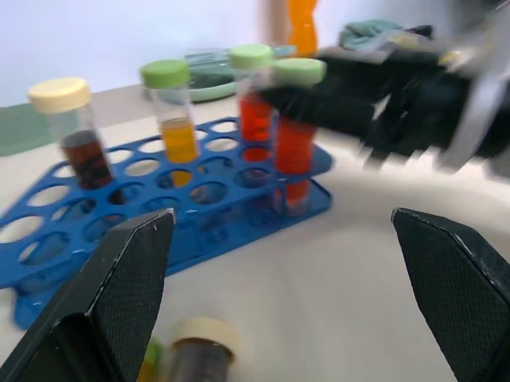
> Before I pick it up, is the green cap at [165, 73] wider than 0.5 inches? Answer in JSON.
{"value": true}
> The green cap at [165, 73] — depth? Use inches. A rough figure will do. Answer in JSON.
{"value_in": 8}
